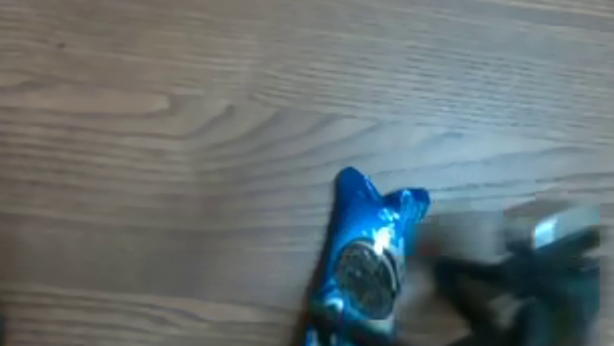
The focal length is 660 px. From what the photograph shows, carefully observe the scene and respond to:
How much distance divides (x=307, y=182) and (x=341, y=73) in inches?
2.94

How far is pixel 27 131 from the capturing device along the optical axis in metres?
0.433

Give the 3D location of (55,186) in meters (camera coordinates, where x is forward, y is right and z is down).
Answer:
(0.428, -0.151, 0.008)

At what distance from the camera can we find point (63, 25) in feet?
1.441

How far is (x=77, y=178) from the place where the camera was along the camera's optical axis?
42.8 cm

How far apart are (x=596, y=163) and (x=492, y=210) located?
3.15 inches

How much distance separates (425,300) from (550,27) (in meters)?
0.205

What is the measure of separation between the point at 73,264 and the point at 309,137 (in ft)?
0.532

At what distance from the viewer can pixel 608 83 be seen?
42.4cm

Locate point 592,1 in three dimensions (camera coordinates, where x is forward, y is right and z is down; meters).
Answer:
(0.430, 0.199, -0.121)

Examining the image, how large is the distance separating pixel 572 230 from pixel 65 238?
0.303 metres

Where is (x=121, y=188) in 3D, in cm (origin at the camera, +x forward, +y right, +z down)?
(42.7, -11.2, 0.9)

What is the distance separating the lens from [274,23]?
0.435 metres

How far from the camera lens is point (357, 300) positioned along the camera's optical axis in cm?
38.2

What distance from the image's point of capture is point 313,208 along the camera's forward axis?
422 mm

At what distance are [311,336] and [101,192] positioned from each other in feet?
0.519

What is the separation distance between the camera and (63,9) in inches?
17.33

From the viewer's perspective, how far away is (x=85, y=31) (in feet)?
1.438
